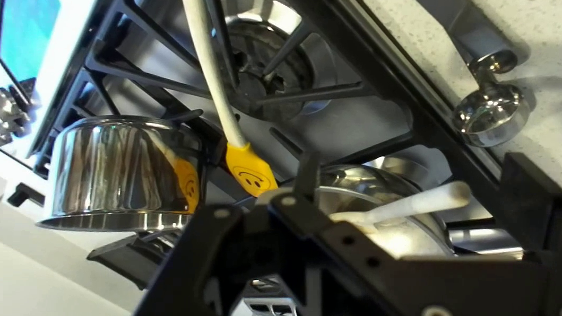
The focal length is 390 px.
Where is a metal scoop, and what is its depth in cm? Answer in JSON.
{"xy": [491, 114], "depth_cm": 29.6}
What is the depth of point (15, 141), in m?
0.72
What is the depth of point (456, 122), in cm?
31.9
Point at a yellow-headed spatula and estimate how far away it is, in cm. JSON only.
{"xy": [250, 169], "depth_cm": 44.8}
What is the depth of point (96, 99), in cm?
48.7
